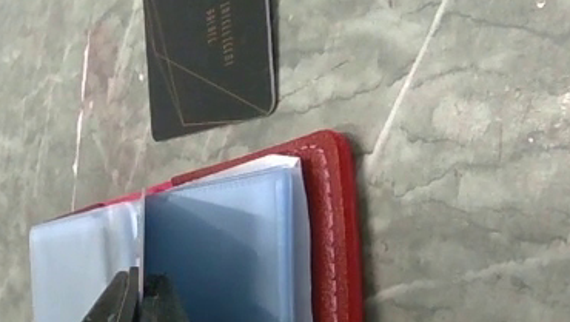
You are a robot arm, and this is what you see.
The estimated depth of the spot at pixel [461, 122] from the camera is 10.9 cm.
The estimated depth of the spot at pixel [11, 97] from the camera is 29.4 cm.
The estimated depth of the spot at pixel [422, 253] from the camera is 11.3 cm.
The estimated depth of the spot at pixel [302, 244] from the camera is 12.8 cm.
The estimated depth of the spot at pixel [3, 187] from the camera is 29.9 cm.
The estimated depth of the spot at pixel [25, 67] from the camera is 27.8 cm.
